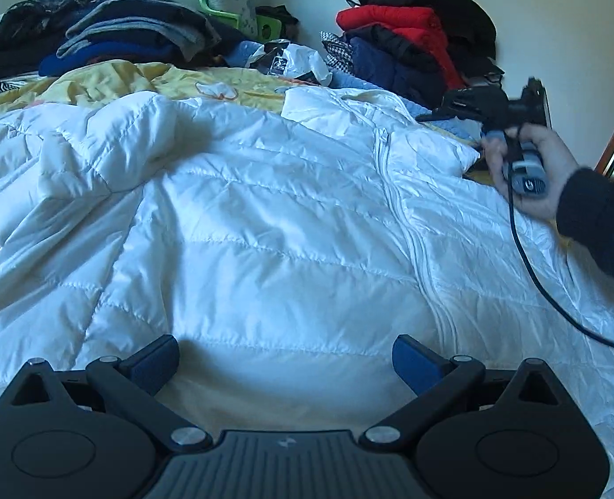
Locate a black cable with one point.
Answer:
(545, 294)

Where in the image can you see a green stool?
(242, 22)

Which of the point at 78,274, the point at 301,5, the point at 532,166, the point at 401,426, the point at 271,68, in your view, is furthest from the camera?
the point at 301,5

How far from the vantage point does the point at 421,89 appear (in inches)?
50.23

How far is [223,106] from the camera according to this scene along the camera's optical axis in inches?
10.21

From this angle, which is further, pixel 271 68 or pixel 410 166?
pixel 271 68

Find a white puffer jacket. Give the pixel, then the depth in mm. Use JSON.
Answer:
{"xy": [268, 230], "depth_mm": 199}

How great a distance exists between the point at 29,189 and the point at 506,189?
426 mm

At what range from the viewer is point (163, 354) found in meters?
0.11

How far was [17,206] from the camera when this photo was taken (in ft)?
0.42

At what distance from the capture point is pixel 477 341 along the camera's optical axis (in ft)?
0.61

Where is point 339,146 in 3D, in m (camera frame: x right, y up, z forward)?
(0.031, 0.096, 0.303)

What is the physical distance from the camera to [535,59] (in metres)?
1.35

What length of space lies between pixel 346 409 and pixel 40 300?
0.499 ft

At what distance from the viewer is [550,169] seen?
282mm

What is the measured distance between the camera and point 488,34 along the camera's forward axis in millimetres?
1310

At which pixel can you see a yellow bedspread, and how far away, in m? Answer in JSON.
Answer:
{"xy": [122, 79], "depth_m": 0.352}

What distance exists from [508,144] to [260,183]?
0.28m

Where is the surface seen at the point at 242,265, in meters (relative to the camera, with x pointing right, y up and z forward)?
(-0.034, -0.008, 0.175)

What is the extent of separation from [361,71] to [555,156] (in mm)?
1212

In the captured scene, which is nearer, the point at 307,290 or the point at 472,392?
the point at 472,392
